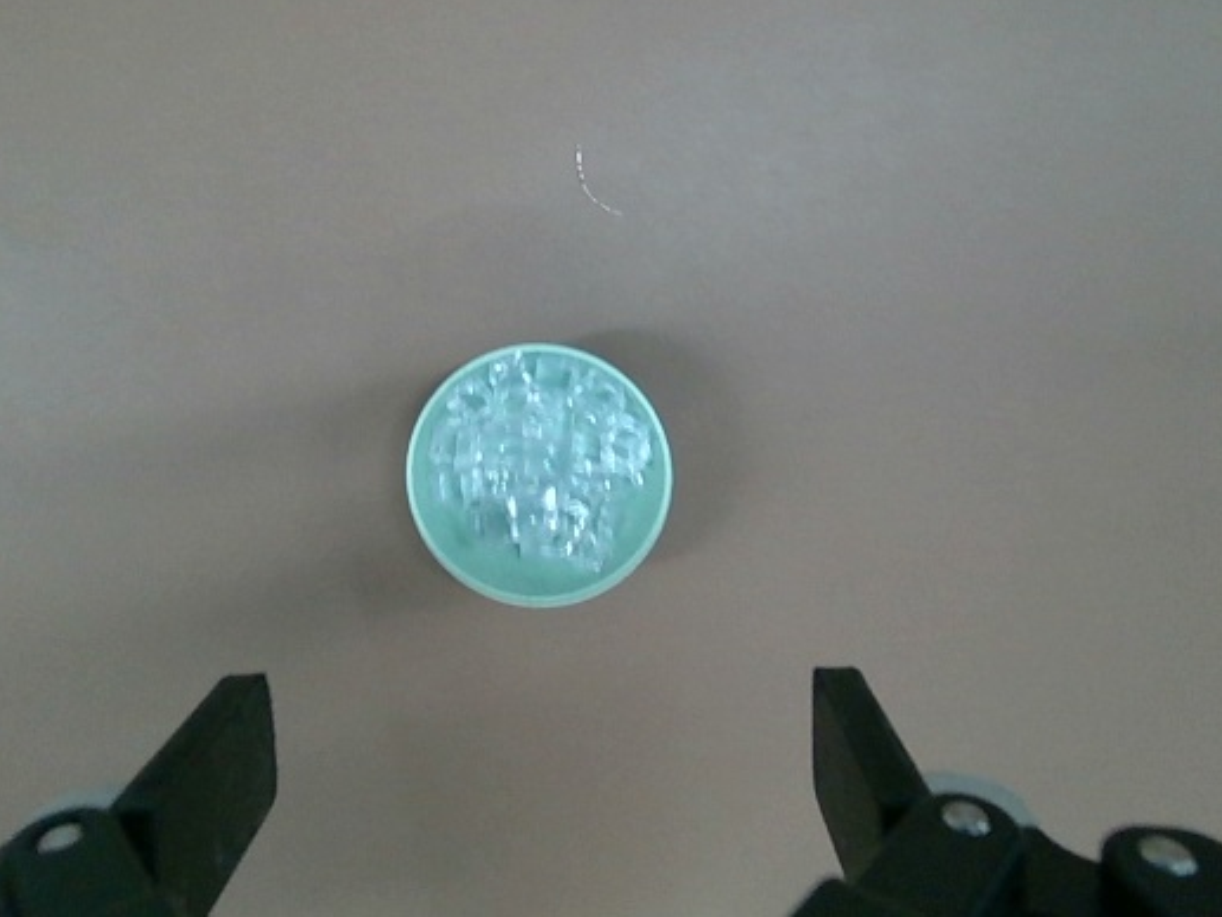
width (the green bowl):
13 centimetres
